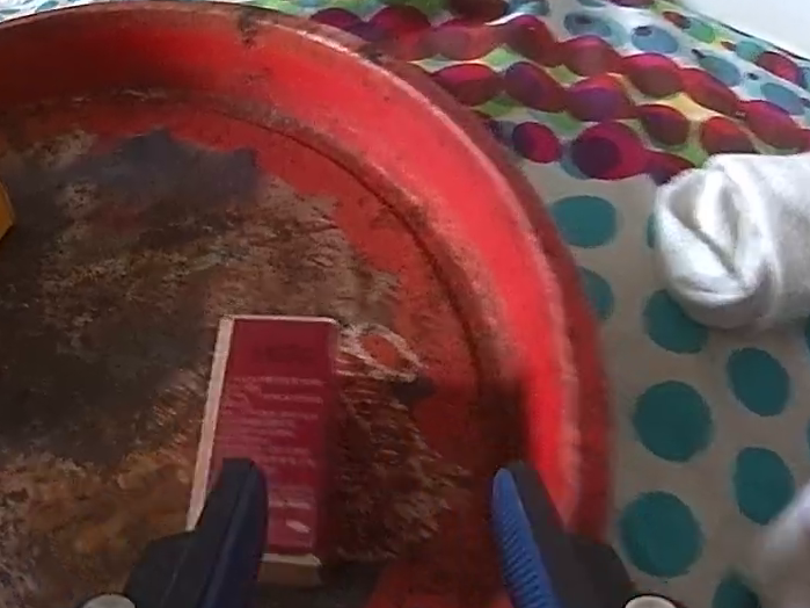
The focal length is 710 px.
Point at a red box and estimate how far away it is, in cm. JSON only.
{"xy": [275, 425], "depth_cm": 16.0}
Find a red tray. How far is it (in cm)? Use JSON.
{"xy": [539, 226], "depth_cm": 18.7}
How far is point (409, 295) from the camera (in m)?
0.220
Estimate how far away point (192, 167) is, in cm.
25.3
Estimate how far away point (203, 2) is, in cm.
25.4
